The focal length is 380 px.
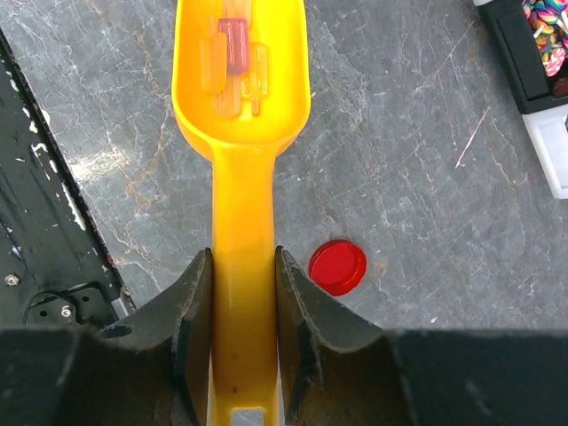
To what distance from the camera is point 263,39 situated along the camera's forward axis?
0.18 m

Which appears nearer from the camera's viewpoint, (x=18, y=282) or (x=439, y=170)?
(x=18, y=282)

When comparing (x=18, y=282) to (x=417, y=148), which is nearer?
(x=18, y=282)

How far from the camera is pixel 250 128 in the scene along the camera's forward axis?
0.16m

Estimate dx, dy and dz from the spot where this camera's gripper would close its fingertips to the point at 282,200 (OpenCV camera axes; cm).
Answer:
(1.3, -3.0, 23.2)

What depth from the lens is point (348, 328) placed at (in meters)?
0.08

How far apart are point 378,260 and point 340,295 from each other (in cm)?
5.9

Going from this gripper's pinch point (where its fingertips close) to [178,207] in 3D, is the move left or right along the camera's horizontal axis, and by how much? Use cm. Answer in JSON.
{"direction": "left", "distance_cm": 8.3}

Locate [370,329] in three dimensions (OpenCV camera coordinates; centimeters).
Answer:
(1.7, 2.3, 7.8)

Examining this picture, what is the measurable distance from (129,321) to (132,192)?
27.7 centimetres

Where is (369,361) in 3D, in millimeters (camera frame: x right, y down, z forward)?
(9, 16, 42)

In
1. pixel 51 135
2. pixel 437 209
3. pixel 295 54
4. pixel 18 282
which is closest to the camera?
pixel 295 54

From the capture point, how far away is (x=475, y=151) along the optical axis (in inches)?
17.02

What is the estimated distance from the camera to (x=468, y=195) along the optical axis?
1.482 ft

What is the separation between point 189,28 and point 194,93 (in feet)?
0.11

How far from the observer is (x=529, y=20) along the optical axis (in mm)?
363

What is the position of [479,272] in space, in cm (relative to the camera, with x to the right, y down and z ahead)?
(24.4, 7.5, 50.2)

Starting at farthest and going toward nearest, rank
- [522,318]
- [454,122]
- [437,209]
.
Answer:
[522,318] > [437,209] > [454,122]

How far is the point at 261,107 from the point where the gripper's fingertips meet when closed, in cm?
6.7

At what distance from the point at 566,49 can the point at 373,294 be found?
0.31 metres

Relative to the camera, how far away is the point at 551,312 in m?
0.57

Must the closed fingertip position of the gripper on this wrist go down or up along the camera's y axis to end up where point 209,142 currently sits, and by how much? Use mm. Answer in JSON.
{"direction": "up", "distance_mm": 44}

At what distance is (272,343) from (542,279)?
545mm

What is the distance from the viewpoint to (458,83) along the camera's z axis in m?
0.40

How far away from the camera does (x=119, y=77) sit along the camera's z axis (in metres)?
0.30

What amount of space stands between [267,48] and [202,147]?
2.45 inches

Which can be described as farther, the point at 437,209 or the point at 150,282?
the point at 437,209
